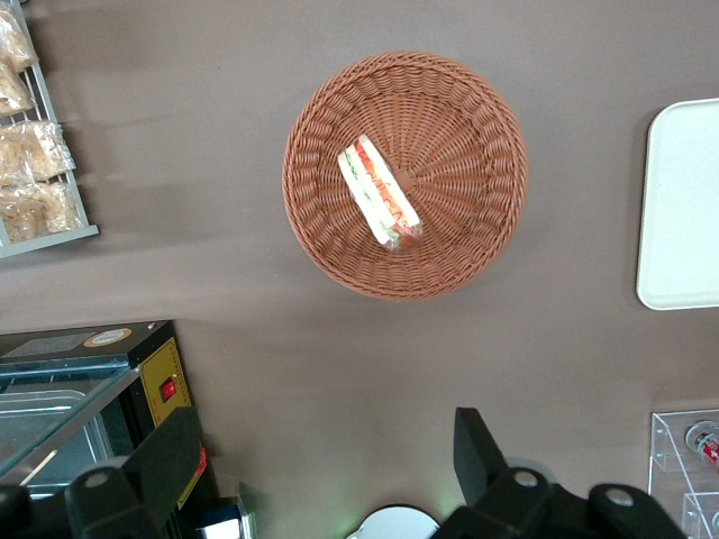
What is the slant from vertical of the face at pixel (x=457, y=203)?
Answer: 89°
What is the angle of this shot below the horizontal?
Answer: 74°
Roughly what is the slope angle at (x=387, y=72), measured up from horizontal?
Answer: 61°
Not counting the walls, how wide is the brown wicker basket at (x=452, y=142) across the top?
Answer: 275 millimeters
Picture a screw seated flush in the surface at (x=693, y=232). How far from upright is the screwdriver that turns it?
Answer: 2°
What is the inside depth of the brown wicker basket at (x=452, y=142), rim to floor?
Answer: 44 millimeters
